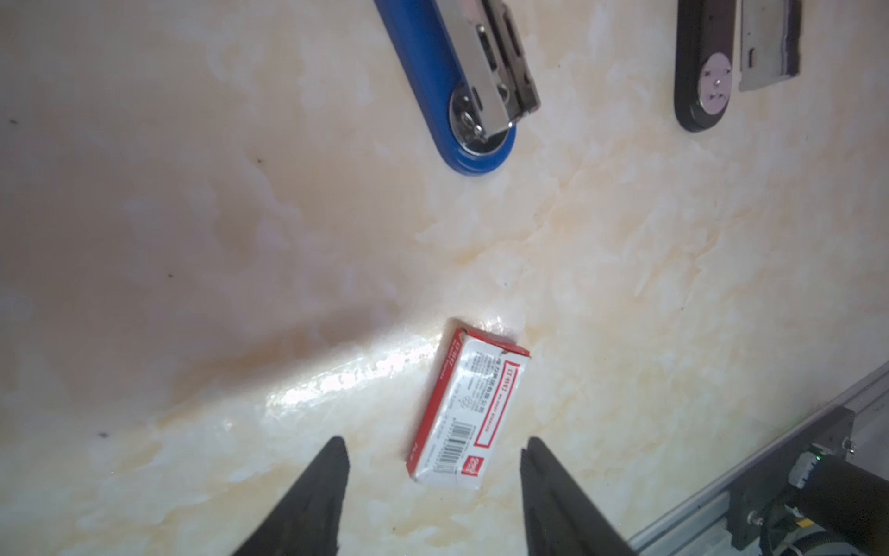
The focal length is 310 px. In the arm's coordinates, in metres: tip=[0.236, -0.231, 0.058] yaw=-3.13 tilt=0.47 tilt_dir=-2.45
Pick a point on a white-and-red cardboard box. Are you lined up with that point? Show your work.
White-and-red cardboard box: at (468, 408)
Spot straight below the gripper: (388, 376)
Gap right in the picture ≈ 0.036 m
Gap up in the picture ≈ -0.016 m
Picture right, in the arm's axes = (cos(yaw), sin(yaw)) = (cos(-3.13), sin(-3.13)) = (-1.000, -0.012)
Picture up, in the arm's axes = (-sin(yaw), cos(yaw)) = (0.012, -1.000)
Move = gap right · picture right + gap up · picture up = 0.036 · (-1.000, -0.012) + (-0.016) · (0.012, -1.000) = (-0.036, 0.016) m
New position = tip + move = (0.236, -0.231) + (-0.036, 0.016) = (0.200, -0.215) m
Length of the move = √((-0.036)² + 0.016²) = 0.039 m
Lined up (within 0.02 m)? 0.039 ≥ 0.02, so no
